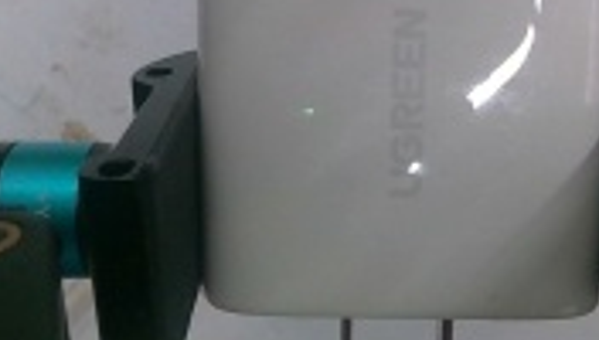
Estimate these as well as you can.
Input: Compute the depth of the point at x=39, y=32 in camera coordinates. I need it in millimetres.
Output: The point at x=39, y=32 sits about 283 mm away.
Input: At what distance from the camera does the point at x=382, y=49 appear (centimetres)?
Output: Roughly 8.8 cm.
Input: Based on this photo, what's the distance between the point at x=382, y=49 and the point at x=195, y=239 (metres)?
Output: The distance is about 0.034 m.
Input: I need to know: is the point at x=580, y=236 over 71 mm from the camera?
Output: yes
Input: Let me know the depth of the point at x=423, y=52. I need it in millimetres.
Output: It's about 88 mm away.
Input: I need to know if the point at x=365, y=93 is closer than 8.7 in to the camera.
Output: yes
